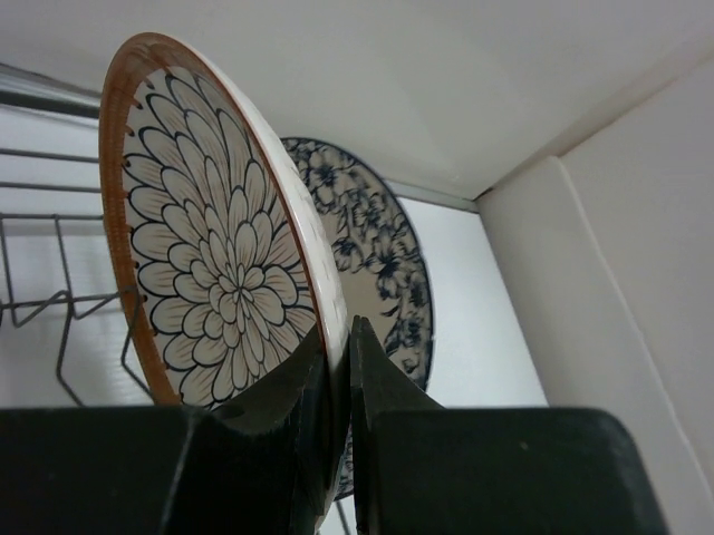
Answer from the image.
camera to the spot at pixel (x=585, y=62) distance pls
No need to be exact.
Roughly 54 centimeters

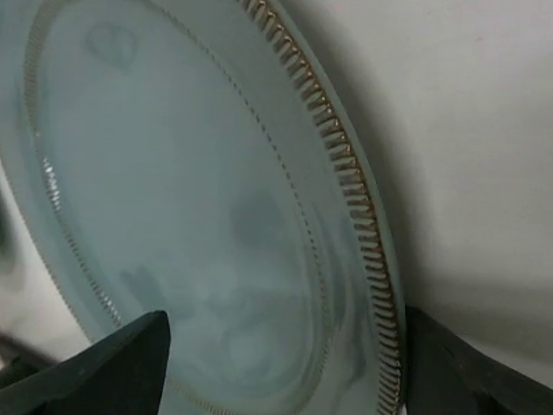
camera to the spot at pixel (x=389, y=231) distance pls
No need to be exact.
Roughly 12 centimeters

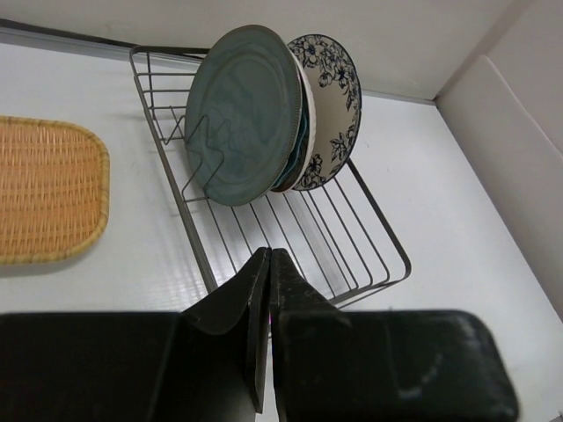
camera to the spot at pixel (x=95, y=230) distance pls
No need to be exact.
Roughly 39 centimeters

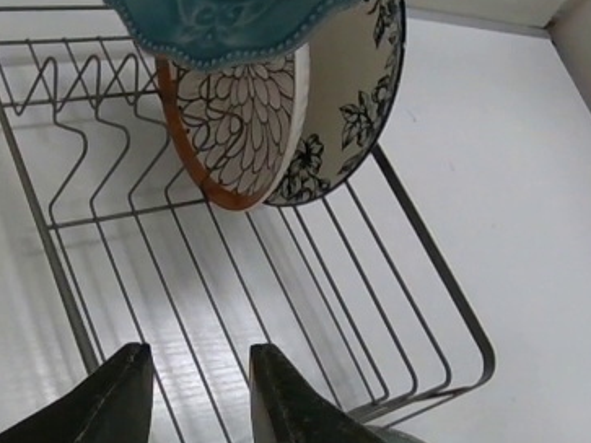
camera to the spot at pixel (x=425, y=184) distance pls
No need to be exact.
Roughly 65 centimeters

